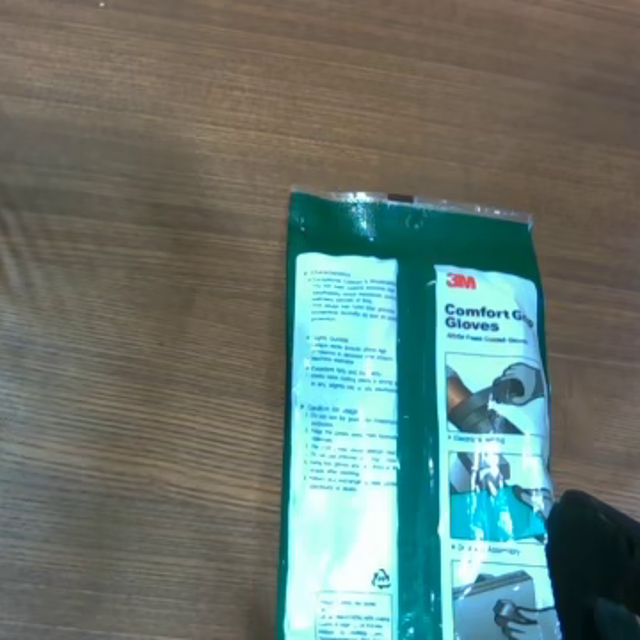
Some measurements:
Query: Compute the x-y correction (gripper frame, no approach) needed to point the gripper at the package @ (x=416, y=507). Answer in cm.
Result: 7 cm to the right and 11 cm down
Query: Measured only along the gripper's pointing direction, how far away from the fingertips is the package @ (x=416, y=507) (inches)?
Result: 5 in
